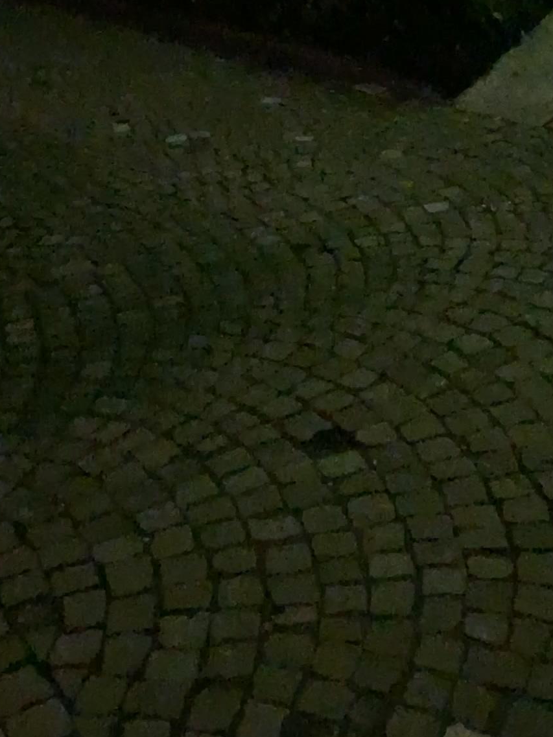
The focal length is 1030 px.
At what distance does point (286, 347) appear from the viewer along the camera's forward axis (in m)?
2.91

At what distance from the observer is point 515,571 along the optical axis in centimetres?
199

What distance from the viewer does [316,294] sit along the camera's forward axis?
3.19 meters

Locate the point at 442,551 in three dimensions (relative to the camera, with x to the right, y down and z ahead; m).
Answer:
(0.34, 0.37, 2.07)

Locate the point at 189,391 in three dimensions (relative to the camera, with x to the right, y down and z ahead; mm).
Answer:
(-231, 61, 2774)

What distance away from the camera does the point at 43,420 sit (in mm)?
2740

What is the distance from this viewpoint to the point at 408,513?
219 cm

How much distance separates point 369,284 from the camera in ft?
10.6

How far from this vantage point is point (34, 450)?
2610 mm

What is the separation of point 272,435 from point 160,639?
71cm

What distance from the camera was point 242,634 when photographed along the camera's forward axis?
193 cm

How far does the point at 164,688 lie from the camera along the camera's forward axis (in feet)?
6.03

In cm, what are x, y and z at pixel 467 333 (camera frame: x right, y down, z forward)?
(53, -10, 286)

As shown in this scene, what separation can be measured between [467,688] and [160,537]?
762mm
